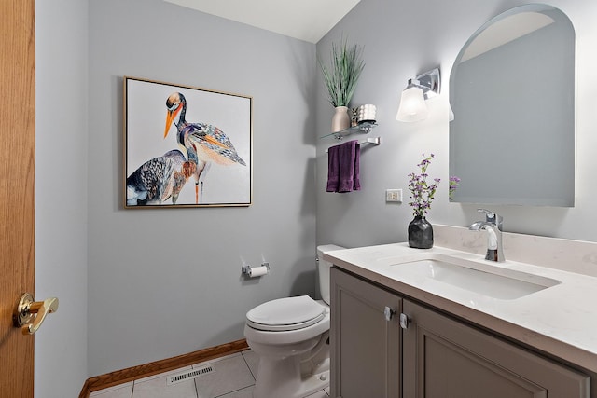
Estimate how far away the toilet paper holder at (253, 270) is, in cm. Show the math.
Endpoints: (241, 272), (270, 268)
Real span ≈ 22.0 cm
Span in pixels = √((270 - 241)² + (272 - 268)²) = 29 px
Focal length ≈ 270 px
Distance from the camera = focal length × real span / span in pixels = 270 × 22.0 / 29 = 204.8 cm
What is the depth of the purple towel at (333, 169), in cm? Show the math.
Endpoints: (334, 145), (332, 192)
Real span ≈ 33.2 cm
Span in pixels = √((334 - 332)² + (192 - 145)²) = 47 px
Distance from the camera = focal length × real span / span in pixels = 270 × 33.2 / 47 = 190.7 cm
